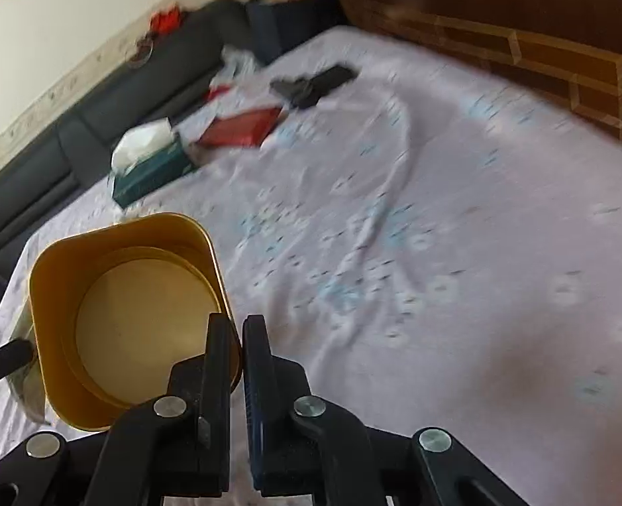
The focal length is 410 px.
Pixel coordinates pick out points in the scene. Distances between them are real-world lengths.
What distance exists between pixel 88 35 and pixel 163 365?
185.2 centimetres

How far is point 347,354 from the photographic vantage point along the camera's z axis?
0.288 meters

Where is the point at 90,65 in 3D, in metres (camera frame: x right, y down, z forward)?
(-0.963, -0.843, 1.488)

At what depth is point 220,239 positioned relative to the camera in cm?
45.7

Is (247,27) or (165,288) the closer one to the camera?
(165,288)

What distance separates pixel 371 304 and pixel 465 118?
23.2cm

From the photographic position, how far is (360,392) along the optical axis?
0.263m

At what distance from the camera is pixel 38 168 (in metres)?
1.463

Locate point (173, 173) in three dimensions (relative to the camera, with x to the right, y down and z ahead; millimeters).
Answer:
(-208, -122, 591)

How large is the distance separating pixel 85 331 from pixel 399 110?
1.412ft

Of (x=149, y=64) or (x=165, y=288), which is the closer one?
(x=165, y=288)

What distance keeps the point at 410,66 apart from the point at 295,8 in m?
0.884

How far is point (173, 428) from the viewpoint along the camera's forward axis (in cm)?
7.4

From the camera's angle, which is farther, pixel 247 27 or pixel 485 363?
pixel 247 27

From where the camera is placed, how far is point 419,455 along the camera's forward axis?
0.071 m

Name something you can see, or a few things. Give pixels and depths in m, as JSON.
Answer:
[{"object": "yellow bin", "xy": [130, 312], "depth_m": 0.136}]

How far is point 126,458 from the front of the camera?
0.202 ft

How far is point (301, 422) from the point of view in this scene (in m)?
0.079
